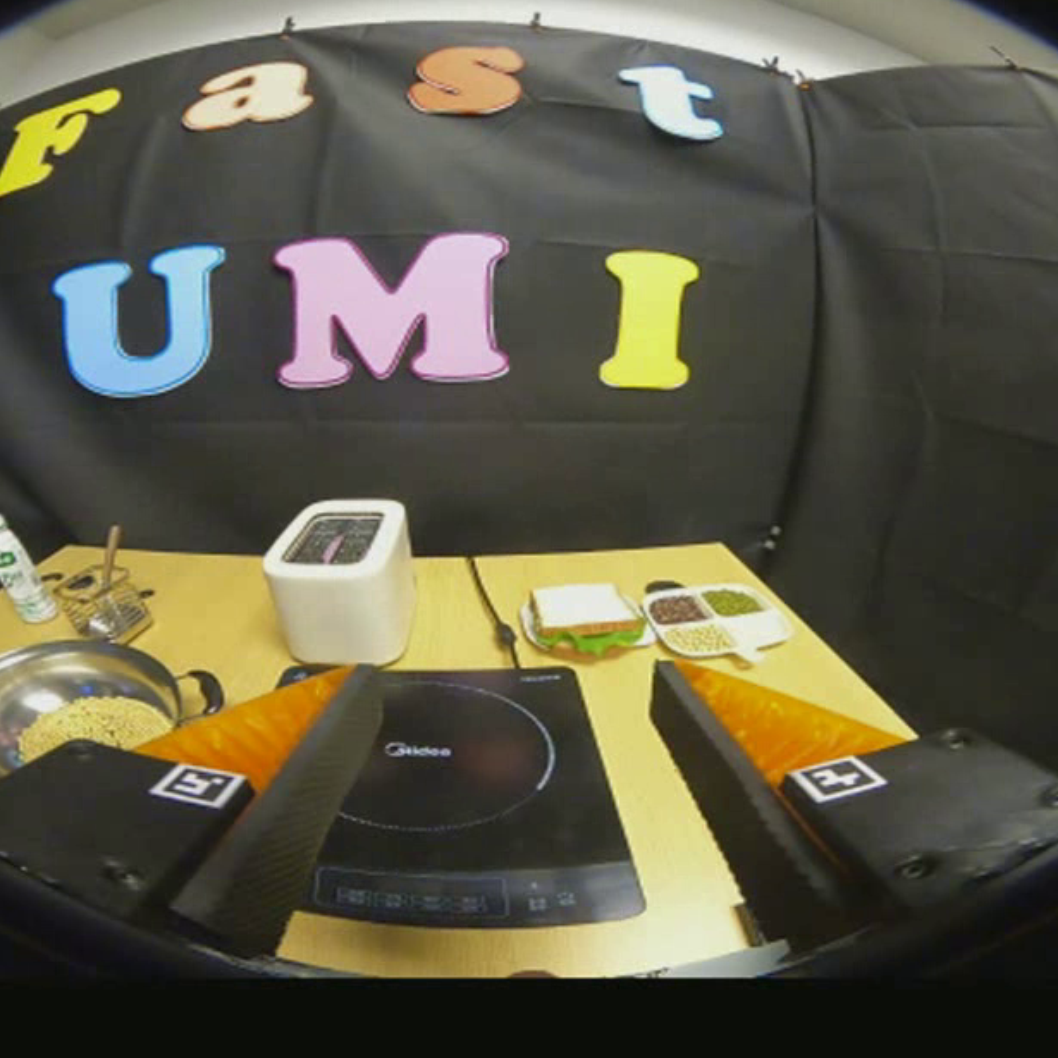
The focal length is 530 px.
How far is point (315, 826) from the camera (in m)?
0.079
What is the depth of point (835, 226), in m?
0.688
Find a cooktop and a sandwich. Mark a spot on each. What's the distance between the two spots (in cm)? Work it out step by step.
Cooktop: at (475, 842), depth ≈ 24.7 cm
Sandwich: at (589, 621), depth ≈ 51.0 cm
Gap in the image plane ≈ 14.0 cm
Depth gap = 51.0 - 24.7 = 26.3 cm
Distance = sqrt(gap in the image plane^2 + depth gap^2) = sqrt(14.0^2 + 26.3^2) = 29.8 cm
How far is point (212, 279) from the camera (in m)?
0.636
